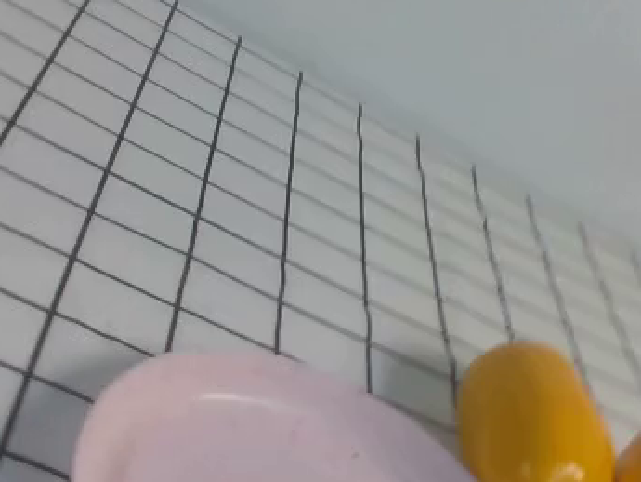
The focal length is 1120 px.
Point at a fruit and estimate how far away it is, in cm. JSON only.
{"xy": [534, 441], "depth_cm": 46.7}
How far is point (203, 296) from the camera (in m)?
0.496
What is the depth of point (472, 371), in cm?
51.9
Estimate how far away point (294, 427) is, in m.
0.448
